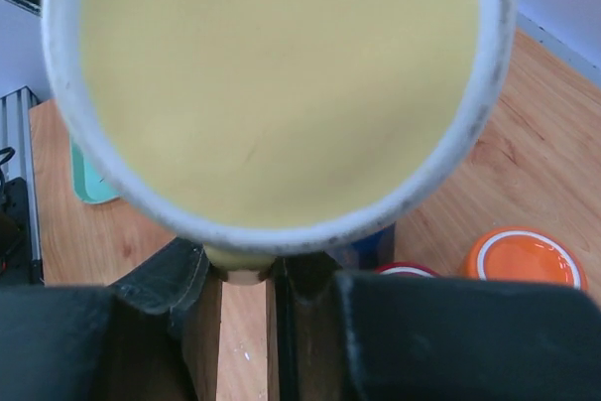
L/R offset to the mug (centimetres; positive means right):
+1.9
